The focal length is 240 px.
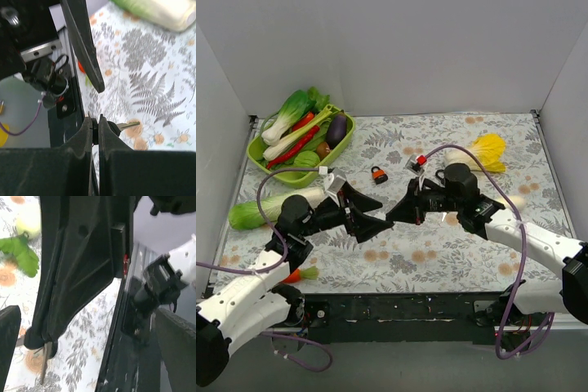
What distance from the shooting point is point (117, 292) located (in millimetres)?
590

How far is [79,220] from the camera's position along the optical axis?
0.161 metres

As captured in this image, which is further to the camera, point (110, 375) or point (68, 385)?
point (110, 375)

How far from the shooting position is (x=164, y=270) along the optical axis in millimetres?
491

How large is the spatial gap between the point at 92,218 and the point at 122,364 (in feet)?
1.186

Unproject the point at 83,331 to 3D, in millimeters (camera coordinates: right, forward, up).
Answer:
(-28, 464, -72)

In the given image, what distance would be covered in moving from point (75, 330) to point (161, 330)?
0.329 metres

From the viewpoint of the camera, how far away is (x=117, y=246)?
0.628ft

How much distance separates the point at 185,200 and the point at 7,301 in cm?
32.4

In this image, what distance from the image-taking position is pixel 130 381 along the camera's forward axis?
44.8 centimetres

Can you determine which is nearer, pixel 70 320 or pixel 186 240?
pixel 70 320

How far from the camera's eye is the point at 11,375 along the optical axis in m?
0.348

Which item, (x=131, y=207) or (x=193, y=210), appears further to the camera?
(x=193, y=210)

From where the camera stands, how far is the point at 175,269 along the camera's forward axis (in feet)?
1.574

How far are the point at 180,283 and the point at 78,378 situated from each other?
10.56 inches

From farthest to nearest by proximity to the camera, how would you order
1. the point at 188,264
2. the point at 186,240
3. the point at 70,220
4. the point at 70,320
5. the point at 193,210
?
the point at 186,240, the point at 188,264, the point at 193,210, the point at 70,320, the point at 70,220

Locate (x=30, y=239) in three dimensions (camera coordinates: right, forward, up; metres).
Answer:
(-0.153, 0.530, 0.123)

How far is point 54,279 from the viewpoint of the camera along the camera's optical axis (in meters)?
0.173

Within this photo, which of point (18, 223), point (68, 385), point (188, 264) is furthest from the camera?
point (18, 223)

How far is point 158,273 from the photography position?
0.496 metres

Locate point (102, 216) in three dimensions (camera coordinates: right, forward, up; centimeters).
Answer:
(0.3, 16.8, 5.6)

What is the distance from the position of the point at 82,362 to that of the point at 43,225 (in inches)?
11.92
